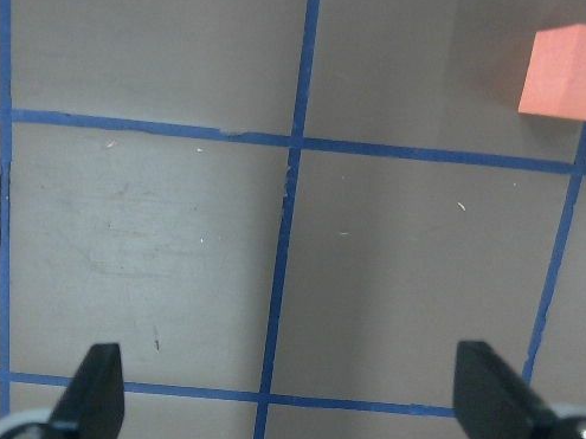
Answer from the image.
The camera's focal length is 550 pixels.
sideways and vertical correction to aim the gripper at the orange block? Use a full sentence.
Relative to where the gripper currently aims, the orange block lies 21.2 cm to the right and 8.6 cm up.
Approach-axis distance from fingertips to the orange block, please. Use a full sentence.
The approach-axis offset between the TCP and the orange block is 25.9 cm.
